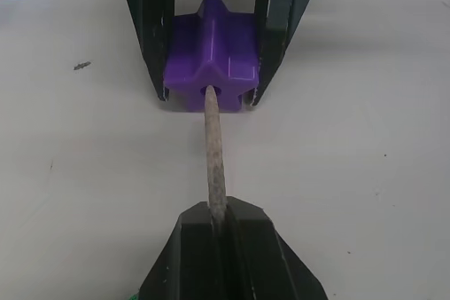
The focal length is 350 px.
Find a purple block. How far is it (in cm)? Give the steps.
Position in the image: (213, 51)
Edge pixels: (169, 52), (257, 52)
Size in pixels = 257 - 169 = 88 px
Real size ≈ 3.0 cm
Depth = focal length * real size / size in pixels = 350 * 3.0 / 88 = 11.9 cm
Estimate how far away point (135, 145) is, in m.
0.13
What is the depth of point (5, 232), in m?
0.12
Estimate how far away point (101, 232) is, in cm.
12.1
